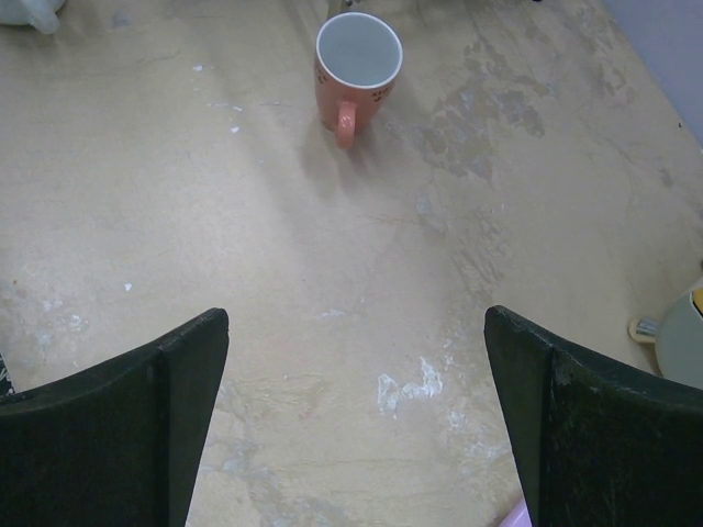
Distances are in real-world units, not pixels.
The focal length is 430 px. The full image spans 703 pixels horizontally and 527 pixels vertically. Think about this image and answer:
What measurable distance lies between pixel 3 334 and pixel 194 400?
0.297 metres

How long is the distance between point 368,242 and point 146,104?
0.233 m

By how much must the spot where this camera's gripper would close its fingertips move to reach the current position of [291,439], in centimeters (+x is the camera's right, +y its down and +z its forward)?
(-5.1, 11.7, 18.6)

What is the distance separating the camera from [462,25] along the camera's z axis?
1.536 ft

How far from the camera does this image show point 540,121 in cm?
45.5

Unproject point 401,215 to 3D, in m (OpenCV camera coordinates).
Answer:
(0.039, -0.049, 0.399)

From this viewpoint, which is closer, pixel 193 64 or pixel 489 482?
pixel 489 482

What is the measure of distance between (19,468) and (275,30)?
17.80 inches

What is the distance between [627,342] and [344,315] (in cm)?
27.4

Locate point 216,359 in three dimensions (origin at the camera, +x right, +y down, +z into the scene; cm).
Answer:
(-4.5, 2.9, 13.8)

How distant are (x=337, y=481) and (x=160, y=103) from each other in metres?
0.356

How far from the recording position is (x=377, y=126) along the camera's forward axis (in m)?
0.418

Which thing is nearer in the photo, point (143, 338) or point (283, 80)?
point (143, 338)

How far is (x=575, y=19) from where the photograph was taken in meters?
0.501

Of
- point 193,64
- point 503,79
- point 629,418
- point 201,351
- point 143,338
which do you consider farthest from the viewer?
point 503,79

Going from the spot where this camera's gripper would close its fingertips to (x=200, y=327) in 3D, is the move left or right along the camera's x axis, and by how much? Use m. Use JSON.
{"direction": "left", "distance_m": 0.045}

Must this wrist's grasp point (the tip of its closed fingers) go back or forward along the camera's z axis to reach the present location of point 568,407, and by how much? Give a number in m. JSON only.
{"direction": "back", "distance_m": 0.058}

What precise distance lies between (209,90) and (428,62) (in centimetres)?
22.4

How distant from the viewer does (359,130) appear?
0.400m

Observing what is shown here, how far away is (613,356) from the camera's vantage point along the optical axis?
402 mm

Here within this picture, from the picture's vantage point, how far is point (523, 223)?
0.420 metres

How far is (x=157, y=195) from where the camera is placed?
363 mm

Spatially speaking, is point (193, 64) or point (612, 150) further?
point (612, 150)

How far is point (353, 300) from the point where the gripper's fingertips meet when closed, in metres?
0.222

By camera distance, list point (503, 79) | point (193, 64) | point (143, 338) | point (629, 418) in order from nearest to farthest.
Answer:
point (629, 418)
point (143, 338)
point (193, 64)
point (503, 79)

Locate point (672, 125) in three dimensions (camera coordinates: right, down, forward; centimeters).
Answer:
(35.9, -16.4, 48.7)

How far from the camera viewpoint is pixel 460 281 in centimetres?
39.3
